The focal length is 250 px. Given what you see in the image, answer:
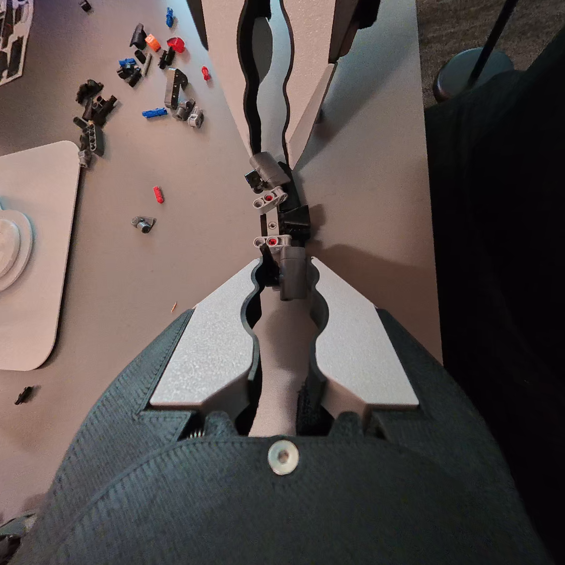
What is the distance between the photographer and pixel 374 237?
0.164m

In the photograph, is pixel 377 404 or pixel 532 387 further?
pixel 532 387

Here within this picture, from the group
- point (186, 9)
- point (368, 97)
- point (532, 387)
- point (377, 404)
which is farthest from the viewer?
point (186, 9)

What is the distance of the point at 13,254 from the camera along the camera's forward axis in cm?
23.9

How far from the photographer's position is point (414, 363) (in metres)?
0.072

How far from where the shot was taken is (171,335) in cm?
8.3

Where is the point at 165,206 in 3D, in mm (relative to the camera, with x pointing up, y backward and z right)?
(65, -215, -100)

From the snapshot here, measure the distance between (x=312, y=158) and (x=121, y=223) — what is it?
0.176 m

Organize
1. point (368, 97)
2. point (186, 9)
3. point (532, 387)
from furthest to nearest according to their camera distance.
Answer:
point (186, 9)
point (368, 97)
point (532, 387)

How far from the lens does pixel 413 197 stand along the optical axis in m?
0.162

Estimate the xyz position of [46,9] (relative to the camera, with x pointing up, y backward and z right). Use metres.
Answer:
(0.339, -0.315, -0.292)

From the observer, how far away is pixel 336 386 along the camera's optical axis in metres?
0.066

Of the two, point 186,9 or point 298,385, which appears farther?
point 186,9

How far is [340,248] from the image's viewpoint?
16.9 centimetres

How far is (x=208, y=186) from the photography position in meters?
0.207

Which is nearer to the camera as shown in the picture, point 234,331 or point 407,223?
point 234,331

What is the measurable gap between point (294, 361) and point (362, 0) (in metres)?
0.193

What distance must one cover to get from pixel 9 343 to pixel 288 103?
314 millimetres

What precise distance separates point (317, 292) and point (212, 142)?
0.182m

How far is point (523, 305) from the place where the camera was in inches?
5.27

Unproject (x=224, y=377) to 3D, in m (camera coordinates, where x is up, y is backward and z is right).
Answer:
(-0.026, -0.069, -0.016)

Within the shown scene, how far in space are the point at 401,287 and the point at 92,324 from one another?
9.74 inches

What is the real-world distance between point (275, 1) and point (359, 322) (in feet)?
0.974
